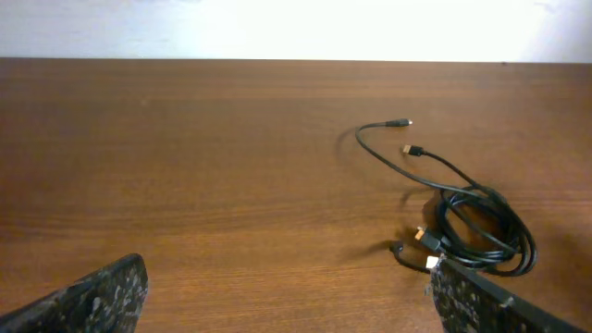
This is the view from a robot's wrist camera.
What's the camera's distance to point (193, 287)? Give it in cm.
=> I'd say 32 cm.
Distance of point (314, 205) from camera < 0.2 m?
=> no
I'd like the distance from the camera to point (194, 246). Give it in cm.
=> Somewhere near 35 cm.
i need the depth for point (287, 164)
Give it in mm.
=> The depth is 449 mm.
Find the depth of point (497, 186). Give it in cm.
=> 45 cm or so.
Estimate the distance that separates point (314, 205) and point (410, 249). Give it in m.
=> That's roughly 0.13 m.
